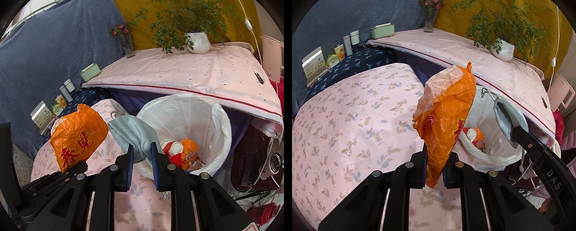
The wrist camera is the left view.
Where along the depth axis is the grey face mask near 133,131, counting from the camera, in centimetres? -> I'd estimate 13.5 cm.
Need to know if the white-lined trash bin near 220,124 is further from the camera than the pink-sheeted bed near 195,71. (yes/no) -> No.
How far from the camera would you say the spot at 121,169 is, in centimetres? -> Its depth is about 7.8 cm.
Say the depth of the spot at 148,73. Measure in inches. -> I'd estimate 18.3 in.
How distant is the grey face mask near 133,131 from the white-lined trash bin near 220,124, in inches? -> Close to 8.2 in.
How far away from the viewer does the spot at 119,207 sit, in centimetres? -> It's about 16.4 cm away.
